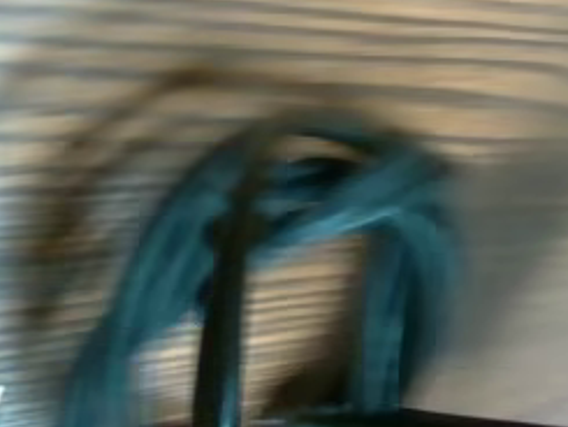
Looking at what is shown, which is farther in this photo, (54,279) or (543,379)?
(543,379)

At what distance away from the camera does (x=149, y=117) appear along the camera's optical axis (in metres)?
0.14

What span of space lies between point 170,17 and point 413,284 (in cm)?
10.9

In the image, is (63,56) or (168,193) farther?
(168,193)

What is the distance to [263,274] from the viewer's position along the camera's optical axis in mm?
178

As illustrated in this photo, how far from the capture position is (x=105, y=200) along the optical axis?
142 millimetres

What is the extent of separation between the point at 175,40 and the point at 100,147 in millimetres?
23

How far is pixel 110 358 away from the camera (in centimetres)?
16.4

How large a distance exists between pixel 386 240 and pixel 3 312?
9.8 cm

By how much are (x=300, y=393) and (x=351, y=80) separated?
0.10 m

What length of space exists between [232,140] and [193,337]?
50 millimetres

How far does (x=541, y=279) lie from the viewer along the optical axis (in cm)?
25.9

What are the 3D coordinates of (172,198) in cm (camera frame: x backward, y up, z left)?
(-15.1, 0.3, 2.3)

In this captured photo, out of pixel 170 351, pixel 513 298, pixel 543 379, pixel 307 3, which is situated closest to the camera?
pixel 307 3

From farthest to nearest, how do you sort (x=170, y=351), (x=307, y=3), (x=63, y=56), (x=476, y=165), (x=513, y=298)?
(x=513, y=298)
(x=476, y=165)
(x=170, y=351)
(x=307, y=3)
(x=63, y=56)

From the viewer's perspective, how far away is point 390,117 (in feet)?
0.57

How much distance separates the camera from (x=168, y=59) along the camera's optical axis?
0.13 m

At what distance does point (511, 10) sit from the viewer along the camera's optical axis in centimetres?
17.7

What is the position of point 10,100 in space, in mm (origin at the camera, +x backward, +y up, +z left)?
(-120, 18, 45)

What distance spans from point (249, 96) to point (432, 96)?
0.05 meters

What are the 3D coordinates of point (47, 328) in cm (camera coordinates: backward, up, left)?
(-15.0, -2.4, 4.9)

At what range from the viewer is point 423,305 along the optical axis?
0.21 m

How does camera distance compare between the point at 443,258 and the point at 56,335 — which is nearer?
the point at 56,335
